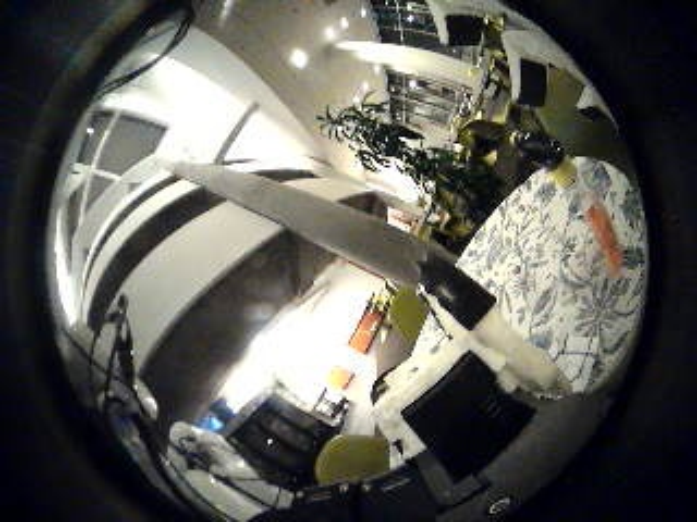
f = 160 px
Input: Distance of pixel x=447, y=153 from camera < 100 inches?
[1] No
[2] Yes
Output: [2] Yes
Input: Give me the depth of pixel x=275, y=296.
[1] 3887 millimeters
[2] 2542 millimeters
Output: [2] 2542 millimeters
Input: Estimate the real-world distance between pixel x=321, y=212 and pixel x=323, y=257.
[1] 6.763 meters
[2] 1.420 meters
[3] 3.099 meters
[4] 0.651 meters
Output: [2] 1.420 meters
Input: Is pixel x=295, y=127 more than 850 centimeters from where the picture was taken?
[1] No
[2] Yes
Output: [1] No
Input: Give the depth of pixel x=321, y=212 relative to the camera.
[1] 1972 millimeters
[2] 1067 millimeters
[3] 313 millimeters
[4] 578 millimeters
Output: [1] 1972 millimeters
